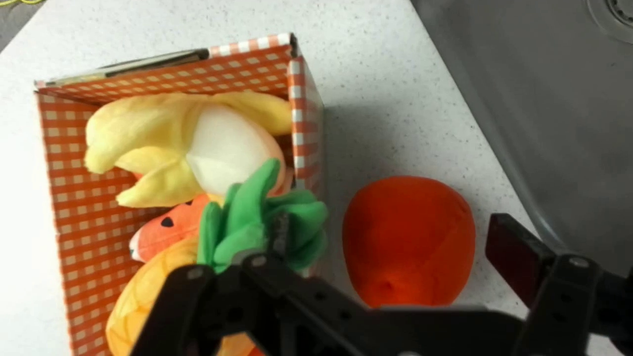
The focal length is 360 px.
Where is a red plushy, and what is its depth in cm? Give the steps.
Location: (408, 243)
Edges: (342, 243), (475, 239)
Size in pixels = √((475 − 342)² + (243 − 239)²) = 133 px
True size ≈ 7.2 cm
Depth = focal length × true size ÷ size in pixels = 360 × 7.2 ÷ 133 = 19.5 cm
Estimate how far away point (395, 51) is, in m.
0.24
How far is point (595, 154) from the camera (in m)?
0.21
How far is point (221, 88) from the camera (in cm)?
21.5
